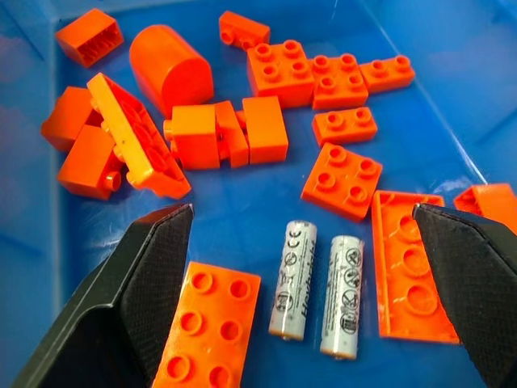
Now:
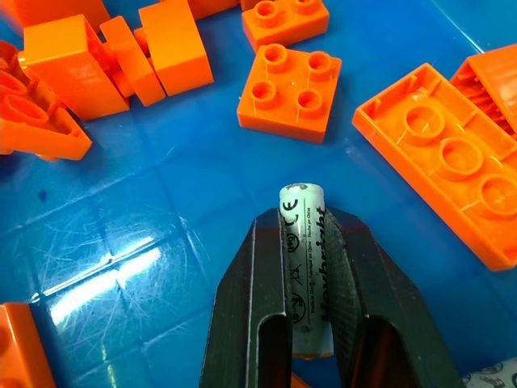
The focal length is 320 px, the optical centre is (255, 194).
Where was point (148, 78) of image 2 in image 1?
[243, 151]
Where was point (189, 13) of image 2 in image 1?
[279, 110]
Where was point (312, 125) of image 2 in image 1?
[355, 210]
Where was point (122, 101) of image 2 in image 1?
[218, 162]
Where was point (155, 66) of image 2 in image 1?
[250, 144]
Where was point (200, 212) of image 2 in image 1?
[264, 258]
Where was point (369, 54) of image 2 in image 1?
[402, 163]
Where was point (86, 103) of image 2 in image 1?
[193, 158]
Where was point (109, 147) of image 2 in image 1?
[201, 194]
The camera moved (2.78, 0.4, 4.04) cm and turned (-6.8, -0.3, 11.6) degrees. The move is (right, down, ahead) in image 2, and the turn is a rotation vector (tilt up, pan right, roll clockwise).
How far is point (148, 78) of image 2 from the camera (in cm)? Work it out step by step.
Same point in image 1: (243, 151)
Lens distortion: small
Without the rotation = (243, 151) rotated by (6.8, 0.3, -11.6) degrees = (232, 115)
Parallax in x = 232 − 148 = 84 px
Pixels from centre = 232 − 255 = -23 px
Depth = (focal length × move right − pixels from centre × move ahead) / parallax = (320 × 2.78 − (-23) × 4.04) / 84 = (889.6 − (-92.92)) / 84 = 982.52 / 84 = 11.7 cm
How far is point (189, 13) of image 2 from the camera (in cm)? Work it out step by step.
Same point in image 1: (279, 110)
Lens distortion: small
Without the rotation = (279, 110) rotated by (6.8, 0.3, -11.6) degrees = (260, 65)
Parallax in x = 260 − 189 = 71 px
Pixels from centre = 260 − 255 = 5 px
Depth = (focal length × move right − pixels from centre × move ahead) / parallax = (320 × 2.78 − 5 × 4.04) / 71 = (889.6 − 20.2) / 71 = 869.4 / 71 = 12.2 cm
